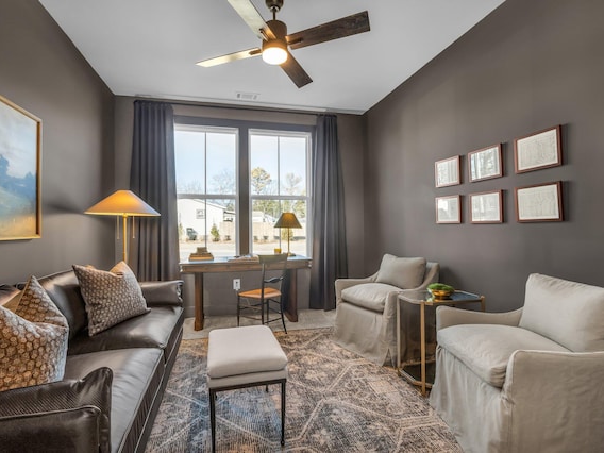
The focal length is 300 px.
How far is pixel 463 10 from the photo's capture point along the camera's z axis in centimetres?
245

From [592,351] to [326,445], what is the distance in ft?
4.48

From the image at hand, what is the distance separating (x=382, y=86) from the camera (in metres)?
3.73

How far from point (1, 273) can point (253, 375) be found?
1695 mm

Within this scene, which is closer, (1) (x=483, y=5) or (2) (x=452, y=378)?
(2) (x=452, y=378)

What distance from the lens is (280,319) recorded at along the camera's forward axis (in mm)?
3727

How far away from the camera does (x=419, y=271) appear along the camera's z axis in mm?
2959

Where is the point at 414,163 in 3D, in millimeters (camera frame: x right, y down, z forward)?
(1255, -713, 3484)

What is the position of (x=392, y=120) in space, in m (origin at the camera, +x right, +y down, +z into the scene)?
(1.13, -1.33, 3.88)

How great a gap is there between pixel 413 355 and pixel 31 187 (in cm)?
320

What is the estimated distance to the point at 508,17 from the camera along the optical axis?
2357 millimetres

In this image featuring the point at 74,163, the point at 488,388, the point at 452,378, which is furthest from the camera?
the point at 74,163

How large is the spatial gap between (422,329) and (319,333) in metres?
1.37

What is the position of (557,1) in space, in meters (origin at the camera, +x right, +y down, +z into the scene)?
(1.64, -1.45, 2.04)

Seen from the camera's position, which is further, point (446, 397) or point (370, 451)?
point (446, 397)

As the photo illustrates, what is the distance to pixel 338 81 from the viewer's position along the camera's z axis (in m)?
3.52

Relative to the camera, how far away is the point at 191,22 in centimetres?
244

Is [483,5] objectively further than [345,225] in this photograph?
No

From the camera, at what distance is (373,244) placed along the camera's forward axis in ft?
14.2

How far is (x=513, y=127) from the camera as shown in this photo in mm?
2342

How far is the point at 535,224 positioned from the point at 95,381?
2645mm

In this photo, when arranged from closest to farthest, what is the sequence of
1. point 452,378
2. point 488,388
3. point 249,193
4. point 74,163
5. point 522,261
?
point 488,388
point 452,378
point 522,261
point 74,163
point 249,193

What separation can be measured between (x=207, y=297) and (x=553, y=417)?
137 inches
